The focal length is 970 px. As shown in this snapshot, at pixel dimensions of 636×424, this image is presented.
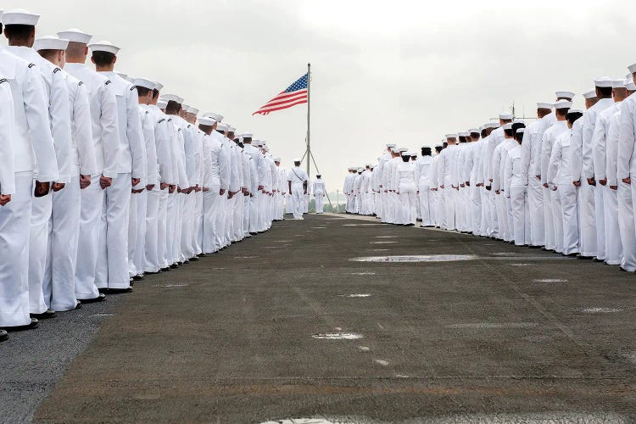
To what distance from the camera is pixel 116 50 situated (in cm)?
1123

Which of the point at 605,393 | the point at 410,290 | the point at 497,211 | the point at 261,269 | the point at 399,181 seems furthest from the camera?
the point at 399,181

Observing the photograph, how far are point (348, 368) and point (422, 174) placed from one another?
2821 centimetres

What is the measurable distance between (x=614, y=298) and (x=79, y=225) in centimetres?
542

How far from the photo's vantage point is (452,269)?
43.1 ft

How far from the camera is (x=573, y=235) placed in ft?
55.7

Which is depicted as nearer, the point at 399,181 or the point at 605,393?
the point at 605,393

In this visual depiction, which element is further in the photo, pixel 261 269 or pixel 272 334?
pixel 261 269

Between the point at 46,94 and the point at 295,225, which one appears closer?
the point at 46,94

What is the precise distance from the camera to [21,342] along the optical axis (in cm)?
705

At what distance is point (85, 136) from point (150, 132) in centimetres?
332

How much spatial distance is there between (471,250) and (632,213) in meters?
4.72

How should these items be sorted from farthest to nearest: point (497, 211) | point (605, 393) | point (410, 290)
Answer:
point (497, 211)
point (410, 290)
point (605, 393)

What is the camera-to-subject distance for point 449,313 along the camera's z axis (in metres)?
8.45

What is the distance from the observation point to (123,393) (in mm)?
5156

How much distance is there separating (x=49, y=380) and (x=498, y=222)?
1823 cm

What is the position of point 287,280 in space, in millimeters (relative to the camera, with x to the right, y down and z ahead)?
(-365, 828, 11766)

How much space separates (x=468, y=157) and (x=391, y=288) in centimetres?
1566

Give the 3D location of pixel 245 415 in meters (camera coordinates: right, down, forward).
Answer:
(-0.35, 0.98, 4.65)

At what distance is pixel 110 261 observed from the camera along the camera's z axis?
11.0 metres

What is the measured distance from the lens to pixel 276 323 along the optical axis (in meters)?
7.85

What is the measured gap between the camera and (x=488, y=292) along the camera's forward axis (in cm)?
1010

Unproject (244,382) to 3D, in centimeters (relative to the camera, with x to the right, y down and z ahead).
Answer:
(-41, 95, 544)
